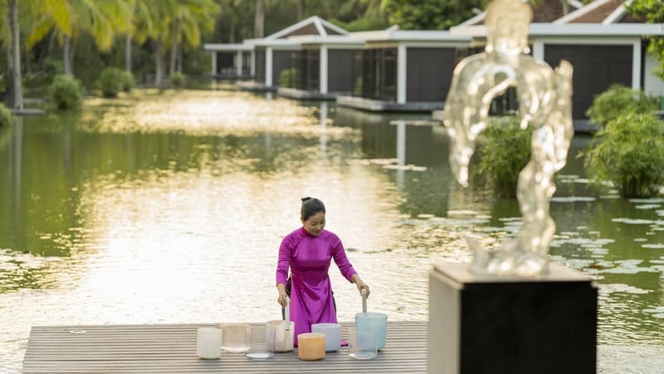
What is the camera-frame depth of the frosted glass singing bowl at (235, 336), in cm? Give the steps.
Edge pixels: (221, 338), (251, 338)
Actual span across the line of sight ≈ 19.2 cm
Span in pixels = 251 - 221 = 30 px
Focal length ≈ 1260 px
Distance from the camera = focal length × actual span / span in pixels = 1260 × 19.2 / 30 = 806.4 cm
